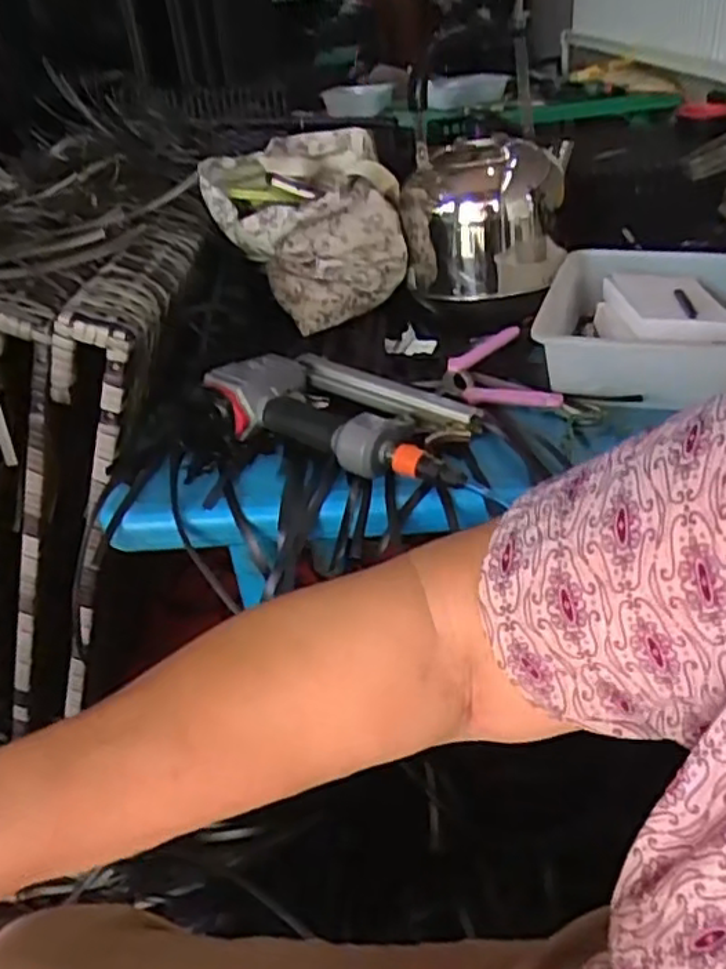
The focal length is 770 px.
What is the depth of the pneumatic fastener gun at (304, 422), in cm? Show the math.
Edges: (203, 386), (447, 462)
Real span ≈ 24.2 cm
Span in pixels = √((447 - 203)² + (462 - 386)²) = 256 px
Depth = focal length × real span / span in pixels = 770 × 24.2 / 256 = 72.8 cm
